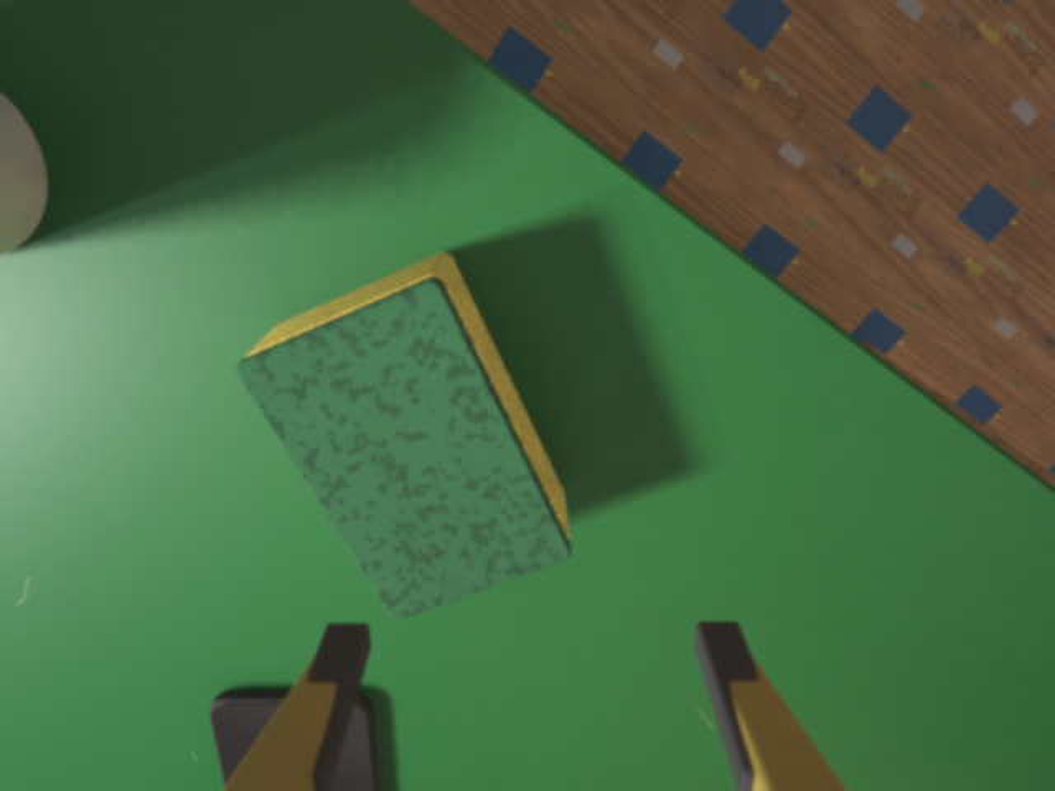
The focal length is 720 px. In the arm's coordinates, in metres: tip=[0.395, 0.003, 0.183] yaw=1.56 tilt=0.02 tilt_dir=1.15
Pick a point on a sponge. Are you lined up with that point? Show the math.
Sponge: pixel (412, 437)
Spot straight below the gripper: (524, 405)
Error right in the picture ≈ -0.035 m
Error up in the picture ≈ 0.008 m (measured in the arm's xy plane; from this camera angle, the point appears below the landing spot)
Picture right, in the arm's axes = (cos(yaw), sin(yaw)) = (cos(1.56), sin(1.56)) = (0.011, 1.000)
Picture up, in the arm's axes = (-sin(yaw), cos(yaw)) = (-1.000, 0.011)
Move = error right × picture right + error up × picture up = -0.035 × (0.011, 1.000) + 0.008 × (-1.000, 0.011) = (-0.008, -0.035) m
New position = tip + move = (0.395, 0.003) + (-0.008, -0.035) = (0.387, -0.032) m
Distance to move = √((-0.008)² + (-0.035)²) = 0.036 m
Lined up (within 0.02 m)? 0.036 ≥ 0.02, so no
